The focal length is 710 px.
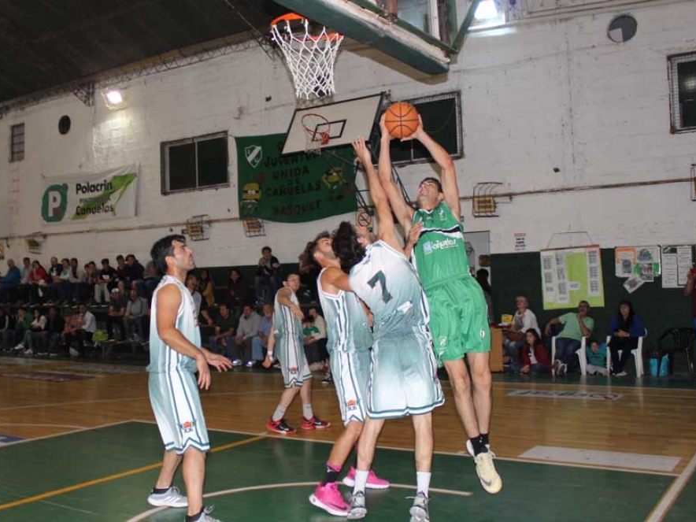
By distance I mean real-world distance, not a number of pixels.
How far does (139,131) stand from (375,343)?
56.3ft

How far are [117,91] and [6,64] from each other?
149 inches

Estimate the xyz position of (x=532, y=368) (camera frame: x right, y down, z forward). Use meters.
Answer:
(3.34, 1.93, 12.76)

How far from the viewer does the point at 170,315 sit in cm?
448

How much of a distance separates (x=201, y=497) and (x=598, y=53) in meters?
12.0

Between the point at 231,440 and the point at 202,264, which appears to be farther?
the point at 202,264

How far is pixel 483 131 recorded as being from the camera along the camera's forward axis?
14732 mm

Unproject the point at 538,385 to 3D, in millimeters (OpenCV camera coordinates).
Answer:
(2995, 1951, 11080)

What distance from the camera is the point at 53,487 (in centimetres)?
581

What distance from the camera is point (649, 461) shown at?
593 cm

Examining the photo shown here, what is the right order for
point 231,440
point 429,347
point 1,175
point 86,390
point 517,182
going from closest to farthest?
point 429,347 < point 231,440 < point 86,390 < point 517,182 < point 1,175

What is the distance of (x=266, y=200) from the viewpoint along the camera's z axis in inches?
686

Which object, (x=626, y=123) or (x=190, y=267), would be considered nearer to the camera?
(x=190, y=267)

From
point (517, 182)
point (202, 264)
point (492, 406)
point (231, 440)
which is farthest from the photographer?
point (202, 264)

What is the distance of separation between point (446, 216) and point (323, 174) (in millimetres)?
11124

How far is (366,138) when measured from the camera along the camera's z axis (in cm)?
1424

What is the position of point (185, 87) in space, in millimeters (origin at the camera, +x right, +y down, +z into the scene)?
(-4358, -4645, 19115)

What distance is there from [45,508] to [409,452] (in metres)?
3.13

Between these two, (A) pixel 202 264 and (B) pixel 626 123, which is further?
(A) pixel 202 264

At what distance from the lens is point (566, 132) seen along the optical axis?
1379 centimetres

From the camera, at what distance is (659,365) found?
1209cm

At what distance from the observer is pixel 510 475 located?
5.70 meters

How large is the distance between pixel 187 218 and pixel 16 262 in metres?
7.58
